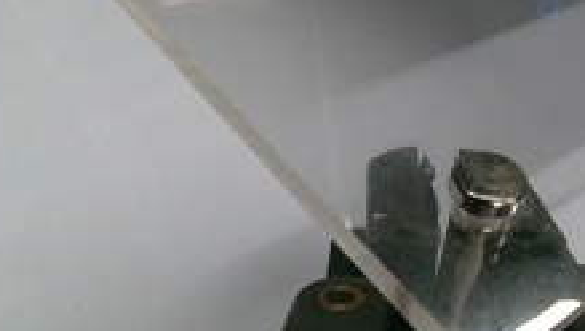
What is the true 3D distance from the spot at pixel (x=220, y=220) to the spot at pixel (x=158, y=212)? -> My estimate is 0.013 m.
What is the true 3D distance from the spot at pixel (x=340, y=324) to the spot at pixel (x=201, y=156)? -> My estimate is 0.080 m.
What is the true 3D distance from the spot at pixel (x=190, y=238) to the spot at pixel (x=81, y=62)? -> My estimate is 0.059 m.
